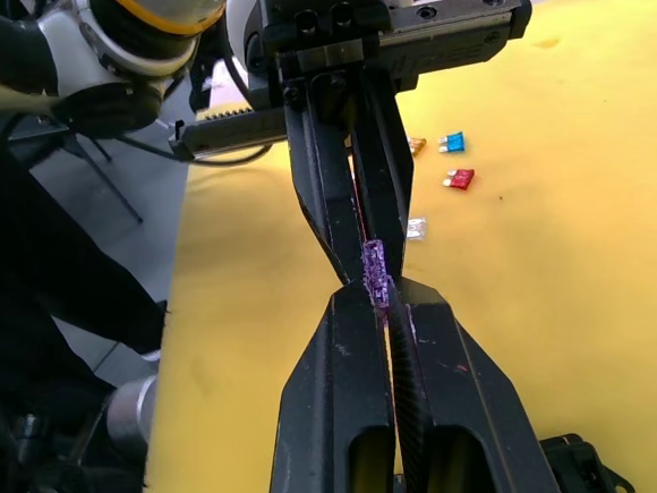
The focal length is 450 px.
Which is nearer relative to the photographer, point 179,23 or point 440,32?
point 440,32

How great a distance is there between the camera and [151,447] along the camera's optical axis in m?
0.27

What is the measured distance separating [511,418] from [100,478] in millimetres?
398

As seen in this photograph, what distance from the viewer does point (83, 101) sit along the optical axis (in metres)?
0.28

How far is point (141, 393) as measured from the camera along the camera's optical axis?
0.41 metres

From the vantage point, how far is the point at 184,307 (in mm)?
325

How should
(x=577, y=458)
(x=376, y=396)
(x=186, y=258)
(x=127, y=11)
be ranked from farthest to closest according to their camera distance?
(x=186, y=258) > (x=127, y=11) > (x=577, y=458) > (x=376, y=396)

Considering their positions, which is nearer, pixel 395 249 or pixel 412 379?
pixel 412 379

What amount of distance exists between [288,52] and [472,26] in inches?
2.19

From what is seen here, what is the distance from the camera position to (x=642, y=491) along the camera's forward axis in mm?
186

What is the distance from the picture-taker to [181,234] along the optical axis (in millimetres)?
376

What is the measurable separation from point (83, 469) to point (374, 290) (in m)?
0.38

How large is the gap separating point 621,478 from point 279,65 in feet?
0.67

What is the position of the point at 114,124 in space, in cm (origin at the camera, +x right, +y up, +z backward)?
(-14.3, 8.2, -30.1)

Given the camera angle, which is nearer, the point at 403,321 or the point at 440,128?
the point at 403,321

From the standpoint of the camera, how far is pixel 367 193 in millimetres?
116

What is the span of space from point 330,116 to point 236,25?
0.199 feet

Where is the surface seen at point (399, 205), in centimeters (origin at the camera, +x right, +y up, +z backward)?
(1.8, 1.0, -11.4)

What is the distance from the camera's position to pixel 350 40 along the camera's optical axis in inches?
4.93

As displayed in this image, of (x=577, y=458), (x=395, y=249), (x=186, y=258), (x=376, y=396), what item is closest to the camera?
(x=376, y=396)

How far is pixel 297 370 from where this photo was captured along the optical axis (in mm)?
70

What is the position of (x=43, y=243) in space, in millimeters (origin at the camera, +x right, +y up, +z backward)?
(-563, 6, -885)
